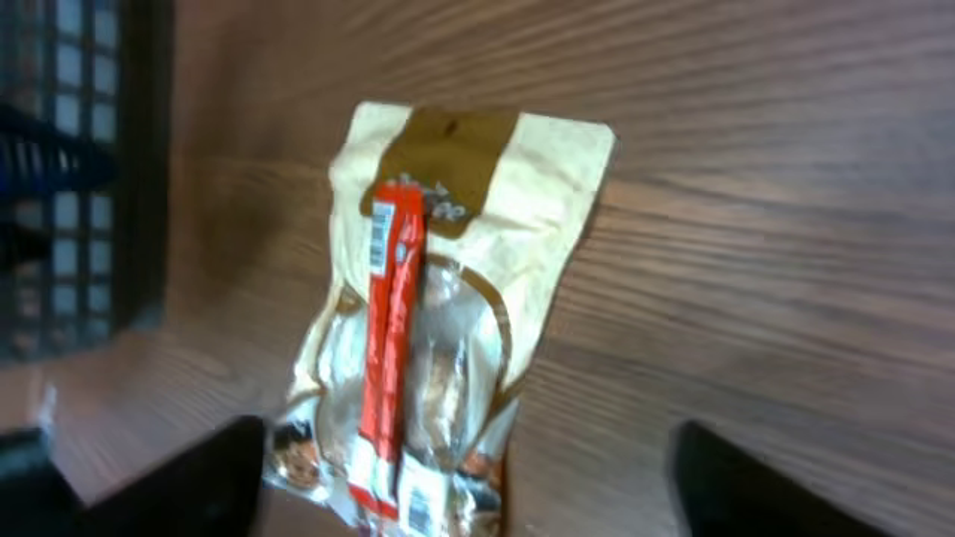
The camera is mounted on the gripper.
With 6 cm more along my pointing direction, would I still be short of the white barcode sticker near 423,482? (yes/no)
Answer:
yes
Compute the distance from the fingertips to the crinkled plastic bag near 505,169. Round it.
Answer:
14 cm
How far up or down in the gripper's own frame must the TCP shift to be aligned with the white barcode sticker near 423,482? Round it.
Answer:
down: 11 cm
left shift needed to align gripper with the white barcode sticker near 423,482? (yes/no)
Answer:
yes
